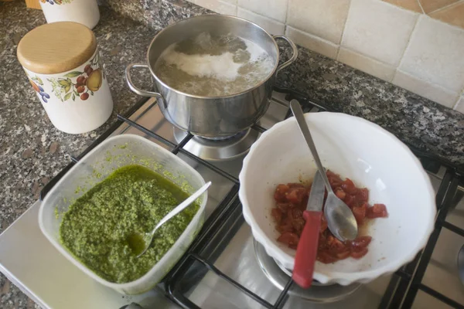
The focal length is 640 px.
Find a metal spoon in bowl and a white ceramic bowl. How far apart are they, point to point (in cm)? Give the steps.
Metal spoon in bowl: pixel (333, 203), depth ≈ 91.2 cm
White ceramic bowl: pixel (356, 164), depth ≈ 96.9 cm
Gap in the image plane ≈ 7.0 cm
Depth gap = 96.9 − 91.2 = 5.7 cm
Total distance = √(gap in the image plane² + depth gap²) = √(7.0² + 5.7²) = 9.0 cm
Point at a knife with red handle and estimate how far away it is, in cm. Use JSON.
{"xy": [308, 236], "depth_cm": 82.8}
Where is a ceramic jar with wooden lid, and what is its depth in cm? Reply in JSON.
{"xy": [67, 75], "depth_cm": 95.9}
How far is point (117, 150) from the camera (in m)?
1.001
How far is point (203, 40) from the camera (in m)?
1.060
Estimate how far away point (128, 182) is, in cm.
97.1
